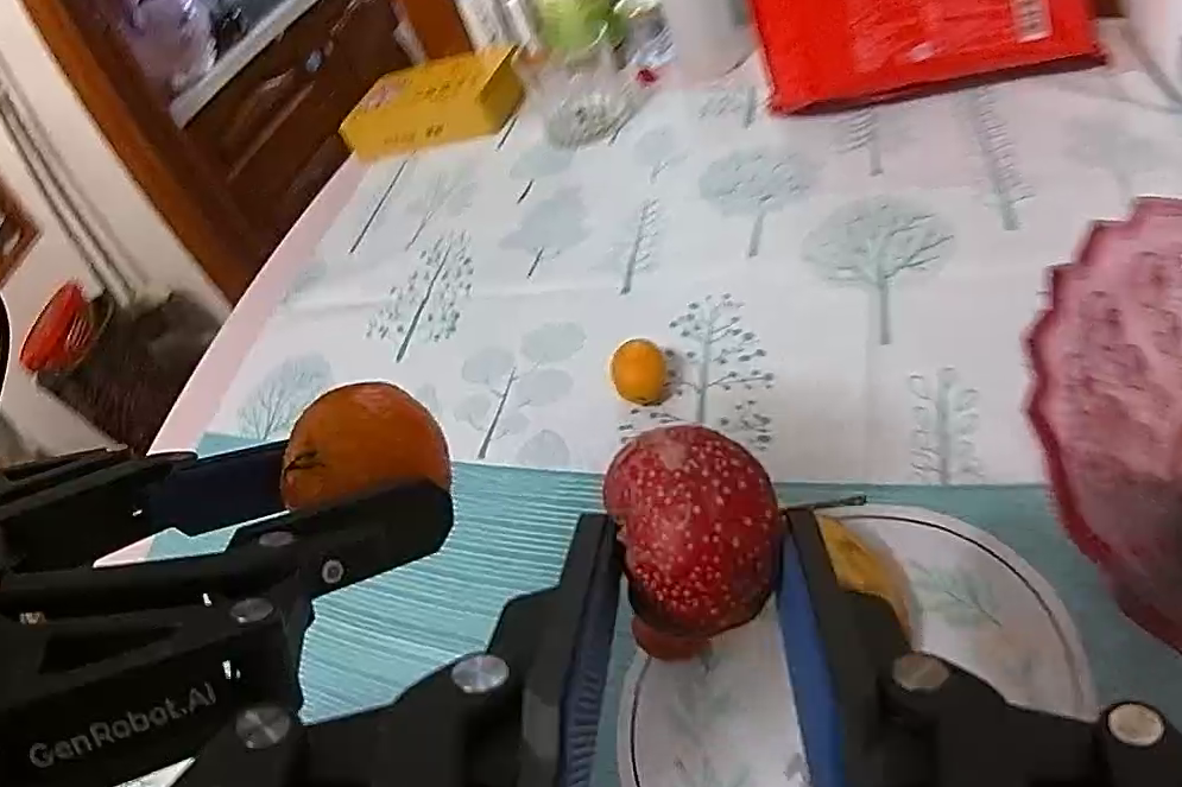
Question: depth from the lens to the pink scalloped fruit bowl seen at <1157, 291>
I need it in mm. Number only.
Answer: 325

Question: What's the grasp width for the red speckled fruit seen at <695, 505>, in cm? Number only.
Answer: 2.4

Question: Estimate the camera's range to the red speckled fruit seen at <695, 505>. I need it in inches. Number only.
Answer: 4.3

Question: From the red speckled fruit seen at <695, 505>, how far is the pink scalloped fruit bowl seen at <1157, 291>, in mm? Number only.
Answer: 329

